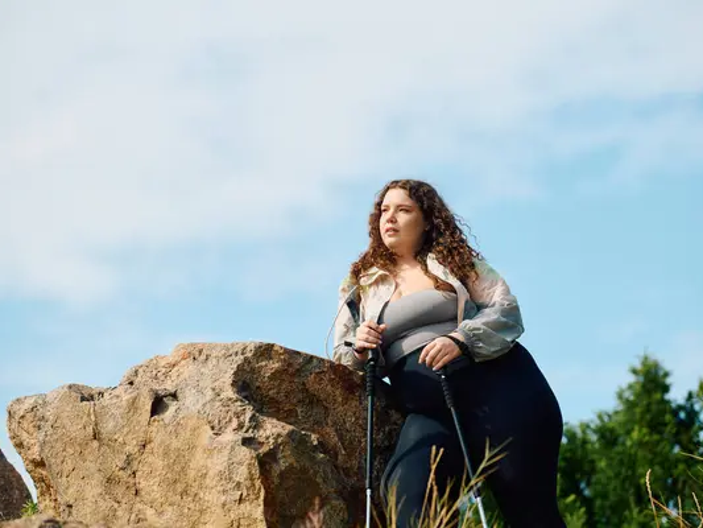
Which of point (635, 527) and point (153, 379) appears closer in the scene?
point (153, 379)

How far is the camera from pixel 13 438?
753cm

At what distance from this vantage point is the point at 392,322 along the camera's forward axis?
6.64 m

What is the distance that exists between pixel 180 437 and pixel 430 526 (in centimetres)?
163

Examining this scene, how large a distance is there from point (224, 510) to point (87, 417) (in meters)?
1.30

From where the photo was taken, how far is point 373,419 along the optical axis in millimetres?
6776

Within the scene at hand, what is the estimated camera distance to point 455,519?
5.90 m

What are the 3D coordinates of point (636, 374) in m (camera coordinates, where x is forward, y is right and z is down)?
(14.30, 3.74, 1.44)

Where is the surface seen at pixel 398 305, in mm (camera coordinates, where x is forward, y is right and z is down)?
(6673, 290, 254)

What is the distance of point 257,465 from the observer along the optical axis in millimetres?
6034

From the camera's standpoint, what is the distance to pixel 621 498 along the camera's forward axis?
1352 centimetres

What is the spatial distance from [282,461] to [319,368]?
2.36 ft

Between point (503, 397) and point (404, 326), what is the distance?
732 mm

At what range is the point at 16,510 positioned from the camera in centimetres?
939

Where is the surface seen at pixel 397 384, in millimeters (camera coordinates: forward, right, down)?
(6634, 280, 733)

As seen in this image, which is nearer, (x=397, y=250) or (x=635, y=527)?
(x=397, y=250)

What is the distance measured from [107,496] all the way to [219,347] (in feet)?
3.84

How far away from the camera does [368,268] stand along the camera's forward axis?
23.1ft

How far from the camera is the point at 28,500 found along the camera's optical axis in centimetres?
935

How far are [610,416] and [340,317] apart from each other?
8.70 metres
